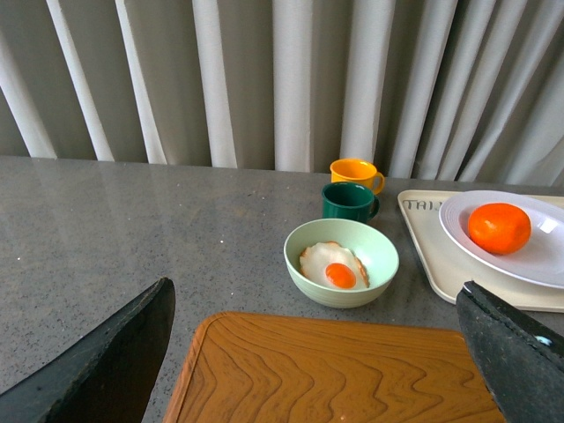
How far is the fingertip position from the orange @ <498, 225>? Answer in centimeters. Digits only.
44.6
